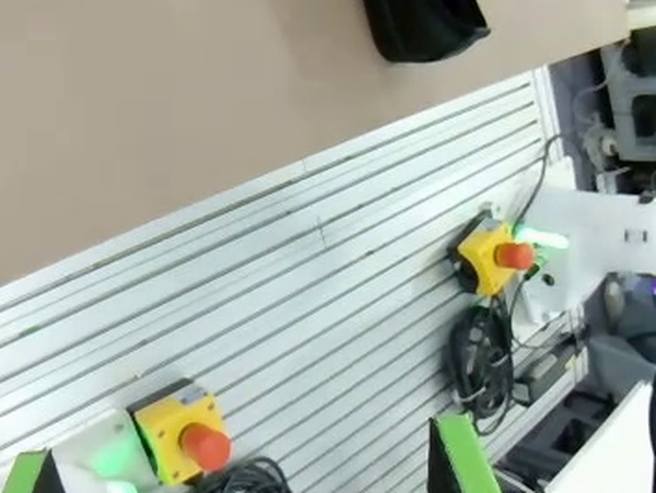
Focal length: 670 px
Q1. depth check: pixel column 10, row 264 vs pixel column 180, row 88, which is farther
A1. Pixel column 180, row 88.

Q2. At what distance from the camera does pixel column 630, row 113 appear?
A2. Approximately 2.538 m.

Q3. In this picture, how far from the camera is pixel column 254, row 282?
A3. Approximately 0.720 m.

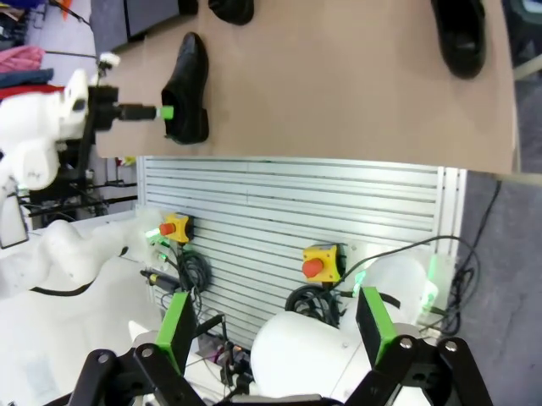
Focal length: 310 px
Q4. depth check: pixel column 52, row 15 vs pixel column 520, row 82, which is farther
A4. Pixel column 52, row 15.

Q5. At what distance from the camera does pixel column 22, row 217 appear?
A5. Approximately 0.865 m.

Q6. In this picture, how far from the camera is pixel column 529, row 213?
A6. Approximately 0.976 m.

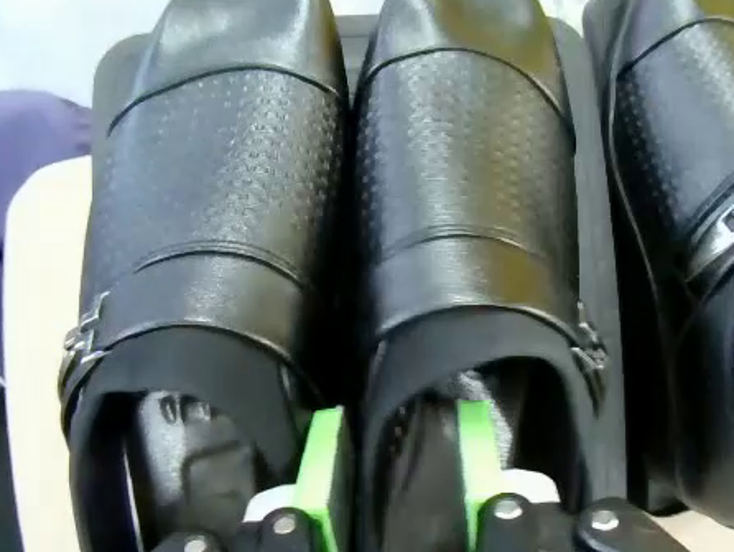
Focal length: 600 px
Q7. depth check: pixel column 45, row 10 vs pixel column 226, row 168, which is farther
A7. Pixel column 45, row 10.

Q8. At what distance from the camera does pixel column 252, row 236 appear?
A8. Approximately 0.159 m.

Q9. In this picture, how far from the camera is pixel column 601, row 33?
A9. Approximately 0.246 m.

